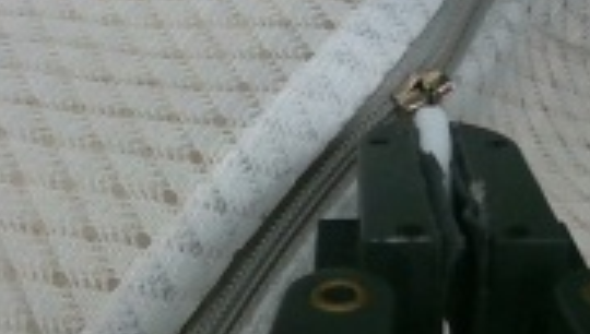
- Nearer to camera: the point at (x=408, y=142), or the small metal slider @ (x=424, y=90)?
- The point at (x=408, y=142).
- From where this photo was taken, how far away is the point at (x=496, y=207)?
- 7.8 cm.
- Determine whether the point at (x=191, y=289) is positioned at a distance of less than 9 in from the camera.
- Yep.
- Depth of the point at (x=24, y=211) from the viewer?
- 12.5 cm.
